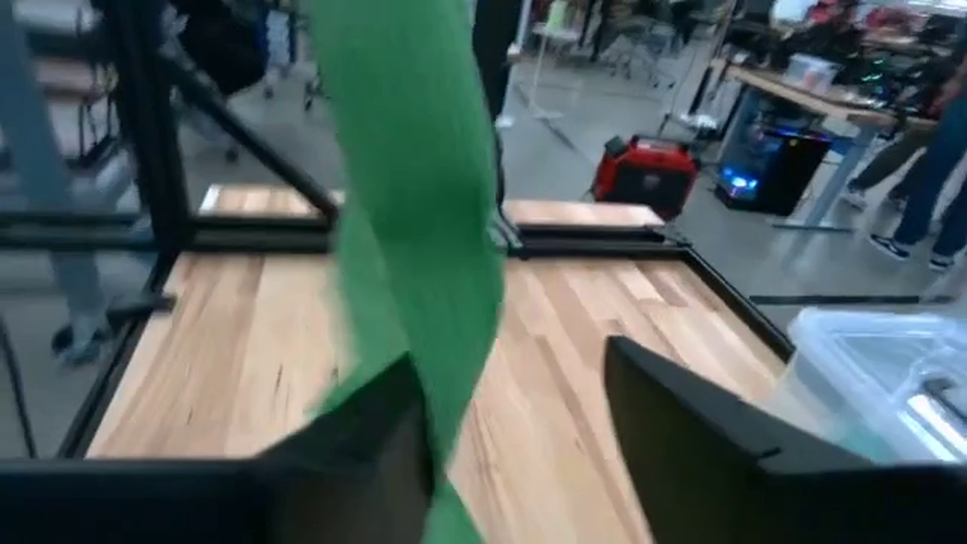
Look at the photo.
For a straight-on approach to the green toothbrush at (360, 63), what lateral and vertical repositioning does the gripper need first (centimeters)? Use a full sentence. I can't spot any green toothbrush.
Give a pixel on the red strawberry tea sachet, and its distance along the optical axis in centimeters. I can't answer that: there isn't a red strawberry tea sachet in the photo.
Alignment to the strip at (416, 212), two components please: lateral and vertical. Answer in centimeters. Use a full sentence. Pointing the fingers straight at the strip at (416, 212) calls for a shift of 2.2 cm left and 3.4 cm up.
